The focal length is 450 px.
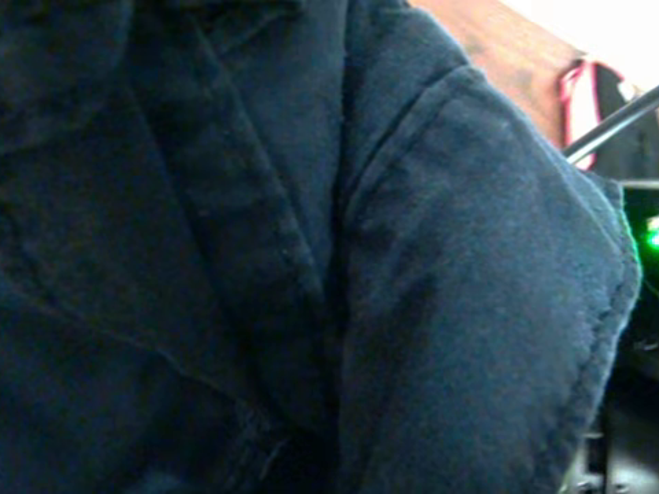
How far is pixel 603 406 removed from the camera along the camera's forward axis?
0.150 m

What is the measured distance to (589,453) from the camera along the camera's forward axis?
0.482 ft

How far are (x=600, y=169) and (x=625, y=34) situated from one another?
166 mm

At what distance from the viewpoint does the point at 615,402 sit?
149 millimetres

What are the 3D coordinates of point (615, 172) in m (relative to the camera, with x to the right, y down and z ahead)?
(0.290, -0.076, 0.431)

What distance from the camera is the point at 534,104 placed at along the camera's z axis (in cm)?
40.9

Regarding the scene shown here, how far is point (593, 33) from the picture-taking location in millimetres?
455

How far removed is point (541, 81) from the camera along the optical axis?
0.422m

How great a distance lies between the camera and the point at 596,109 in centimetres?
43.0

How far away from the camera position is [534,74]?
1.365 ft

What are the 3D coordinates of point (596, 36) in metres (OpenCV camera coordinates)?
(0.287, -0.227, 0.458)

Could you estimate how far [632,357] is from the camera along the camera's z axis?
0.140 m

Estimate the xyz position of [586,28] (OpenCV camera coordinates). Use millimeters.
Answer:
(269, -229, 445)
